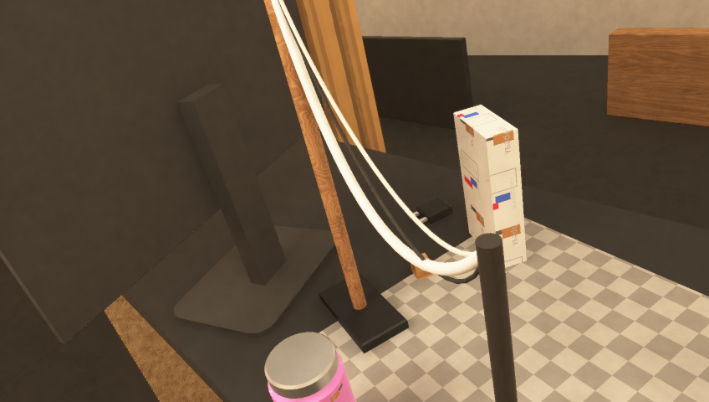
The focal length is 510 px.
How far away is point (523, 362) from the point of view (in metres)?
0.519

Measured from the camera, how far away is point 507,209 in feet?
1.985

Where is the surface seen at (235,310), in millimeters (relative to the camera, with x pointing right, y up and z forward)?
(-157, -144, 677)

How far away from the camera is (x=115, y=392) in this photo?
161.7cm

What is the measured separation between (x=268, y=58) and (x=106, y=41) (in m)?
0.259

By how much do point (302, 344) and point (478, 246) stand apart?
209 mm

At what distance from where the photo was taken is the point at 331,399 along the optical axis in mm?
417

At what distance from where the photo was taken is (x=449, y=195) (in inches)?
32.44

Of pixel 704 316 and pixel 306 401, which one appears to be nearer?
pixel 306 401

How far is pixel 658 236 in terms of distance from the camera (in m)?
0.634

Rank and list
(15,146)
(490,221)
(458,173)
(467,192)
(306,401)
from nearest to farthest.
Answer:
(306,401)
(15,146)
(490,221)
(467,192)
(458,173)

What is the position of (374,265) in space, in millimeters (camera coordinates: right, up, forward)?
(27, -90, 709)

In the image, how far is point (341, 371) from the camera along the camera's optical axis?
43.0 centimetres

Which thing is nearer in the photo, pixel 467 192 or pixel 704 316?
pixel 704 316

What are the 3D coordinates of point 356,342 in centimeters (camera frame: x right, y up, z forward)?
(0.2, -16.1, 58.4)

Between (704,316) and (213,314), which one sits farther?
(213,314)

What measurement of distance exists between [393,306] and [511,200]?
0.612 ft

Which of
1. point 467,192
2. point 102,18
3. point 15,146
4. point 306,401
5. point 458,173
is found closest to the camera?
point 306,401

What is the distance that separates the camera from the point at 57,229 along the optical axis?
47.5cm

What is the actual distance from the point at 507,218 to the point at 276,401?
0.343 meters

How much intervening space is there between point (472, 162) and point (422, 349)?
0.228m

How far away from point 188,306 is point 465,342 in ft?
1.246

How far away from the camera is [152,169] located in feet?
1.856
